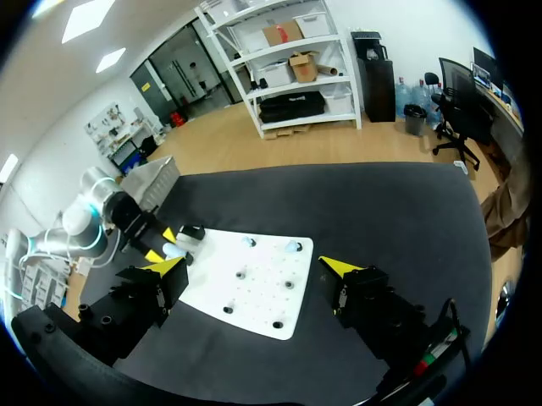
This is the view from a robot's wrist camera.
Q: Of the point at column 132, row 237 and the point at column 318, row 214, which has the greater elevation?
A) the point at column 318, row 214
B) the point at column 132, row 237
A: B
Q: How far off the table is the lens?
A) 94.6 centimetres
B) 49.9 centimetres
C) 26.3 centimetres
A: C
